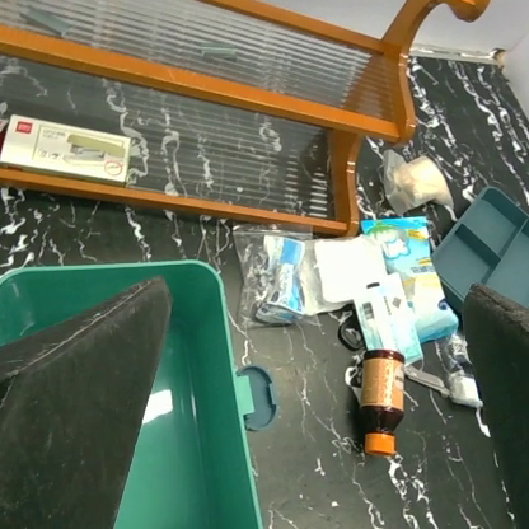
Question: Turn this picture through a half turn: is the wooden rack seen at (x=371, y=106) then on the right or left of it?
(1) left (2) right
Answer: (1)

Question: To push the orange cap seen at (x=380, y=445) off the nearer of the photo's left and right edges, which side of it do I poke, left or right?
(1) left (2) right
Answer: (1)

